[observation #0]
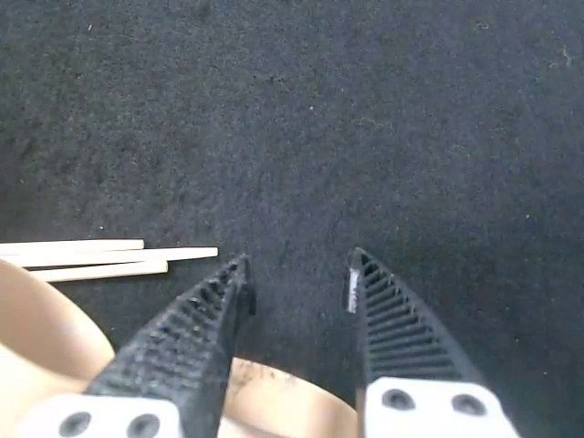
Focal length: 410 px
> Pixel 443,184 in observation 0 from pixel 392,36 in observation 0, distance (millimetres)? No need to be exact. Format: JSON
{"answer_mm": 86}
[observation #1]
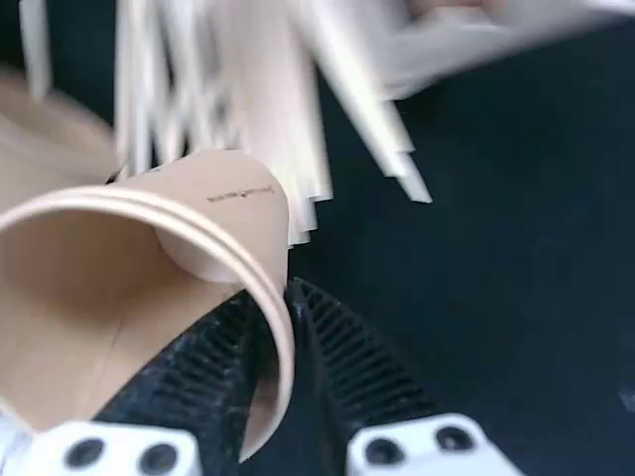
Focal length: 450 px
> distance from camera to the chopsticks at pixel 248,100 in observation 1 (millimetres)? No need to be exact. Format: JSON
{"answer_mm": 259}
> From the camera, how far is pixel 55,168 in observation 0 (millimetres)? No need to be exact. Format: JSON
{"answer_mm": 212}
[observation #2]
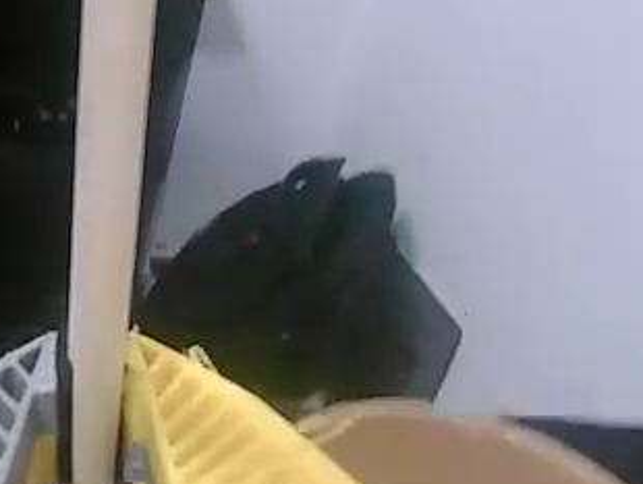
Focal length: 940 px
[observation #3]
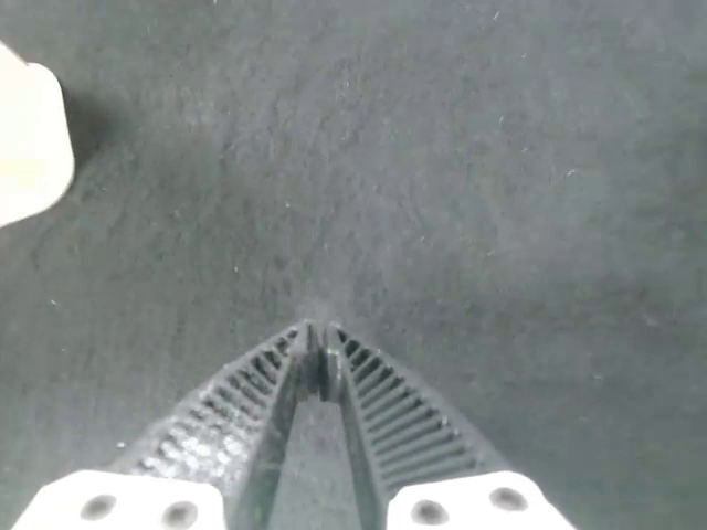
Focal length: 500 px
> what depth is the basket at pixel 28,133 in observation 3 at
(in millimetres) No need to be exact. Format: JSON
{"answer_mm": 207}
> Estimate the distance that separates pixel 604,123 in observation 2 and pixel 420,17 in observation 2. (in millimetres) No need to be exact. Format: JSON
{"answer_mm": 212}
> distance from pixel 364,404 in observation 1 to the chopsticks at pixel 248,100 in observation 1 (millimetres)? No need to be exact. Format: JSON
{"answer_mm": 206}
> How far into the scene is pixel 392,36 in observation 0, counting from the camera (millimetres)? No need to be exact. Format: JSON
{"answer_mm": 224}
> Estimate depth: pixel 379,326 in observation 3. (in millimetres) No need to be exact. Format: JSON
{"answer_mm": 168}
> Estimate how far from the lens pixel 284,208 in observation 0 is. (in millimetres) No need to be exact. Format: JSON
{"answer_mm": 204}
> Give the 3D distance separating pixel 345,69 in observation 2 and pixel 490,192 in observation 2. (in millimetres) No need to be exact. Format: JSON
{"answer_mm": 235}
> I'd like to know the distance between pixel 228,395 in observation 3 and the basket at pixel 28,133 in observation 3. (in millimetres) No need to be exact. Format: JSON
{"answer_mm": 172}
